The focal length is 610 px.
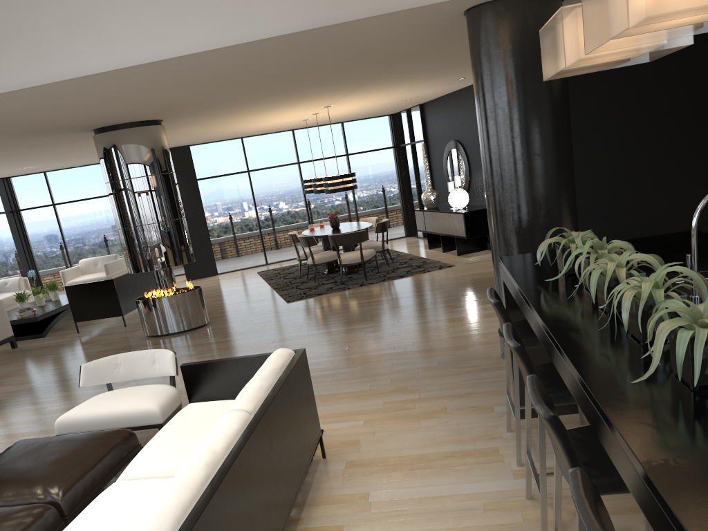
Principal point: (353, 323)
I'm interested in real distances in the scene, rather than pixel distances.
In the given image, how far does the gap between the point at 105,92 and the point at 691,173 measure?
7.15m

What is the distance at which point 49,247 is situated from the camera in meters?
13.4

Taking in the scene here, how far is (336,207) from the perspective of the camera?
13625mm

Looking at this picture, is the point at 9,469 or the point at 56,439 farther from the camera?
the point at 56,439

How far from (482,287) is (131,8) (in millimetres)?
5147

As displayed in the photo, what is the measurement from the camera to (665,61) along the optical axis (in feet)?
25.4

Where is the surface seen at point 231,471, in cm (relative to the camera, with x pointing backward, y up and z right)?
(-234, -57, -47)

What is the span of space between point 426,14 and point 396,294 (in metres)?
4.34

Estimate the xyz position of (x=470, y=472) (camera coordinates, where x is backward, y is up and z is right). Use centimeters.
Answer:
(-347, -85, 66)

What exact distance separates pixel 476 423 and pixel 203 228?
395 inches

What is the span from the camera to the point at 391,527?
308cm

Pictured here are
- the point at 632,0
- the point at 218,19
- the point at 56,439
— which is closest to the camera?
the point at 632,0

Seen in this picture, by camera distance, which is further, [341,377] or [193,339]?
[193,339]

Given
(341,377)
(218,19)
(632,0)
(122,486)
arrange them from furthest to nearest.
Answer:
1. (341,377)
2. (218,19)
3. (122,486)
4. (632,0)

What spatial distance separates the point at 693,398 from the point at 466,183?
9763 millimetres

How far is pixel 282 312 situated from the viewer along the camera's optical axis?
8.46 m

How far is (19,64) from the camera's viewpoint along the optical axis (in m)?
4.56

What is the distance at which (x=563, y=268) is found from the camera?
121 inches

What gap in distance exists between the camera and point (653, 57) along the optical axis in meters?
3.13

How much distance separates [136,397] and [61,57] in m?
2.57

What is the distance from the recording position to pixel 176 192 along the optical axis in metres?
7.96

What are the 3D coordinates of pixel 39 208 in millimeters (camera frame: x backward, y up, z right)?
(-13185, 2496, -6789)

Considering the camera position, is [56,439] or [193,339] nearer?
[56,439]
